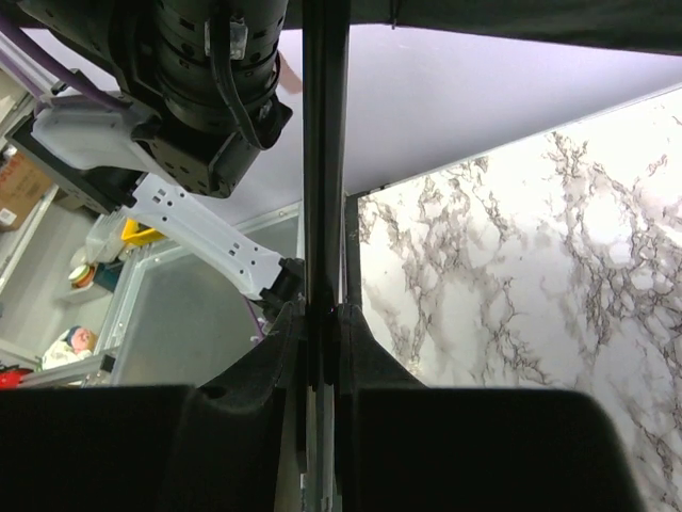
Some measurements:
Camera distance of the marble bench at 512,309?
[A] 855 millimeters
[B] 541 millimeters
[B] 541 millimeters
Camera distance of the point at 37,246?
[A] 3651 millimeters
[B] 1491 millimeters
[C] 2333 millimeters
[D] 5714 millimeters
[C] 2333 millimeters
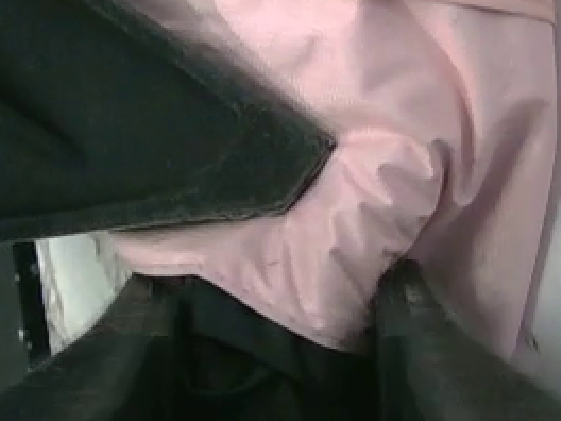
Camera distance of the point at 559,49?
[A] 127 millimeters
[B] 84 millimeters
[A] 127 millimeters
Camera distance of the point at 198,375?
[A] 66 millimeters
[B] 105 millimeters
[C] 168 millimeters
[D] 41 millimeters
[B] 105 millimeters
